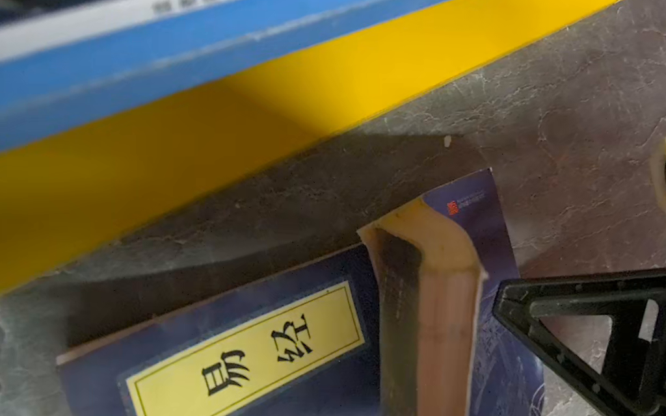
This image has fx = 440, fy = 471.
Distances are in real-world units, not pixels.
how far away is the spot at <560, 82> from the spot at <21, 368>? 33.0 cm
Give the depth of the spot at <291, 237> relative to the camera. 22.7 cm
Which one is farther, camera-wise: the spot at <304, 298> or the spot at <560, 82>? the spot at <560, 82>
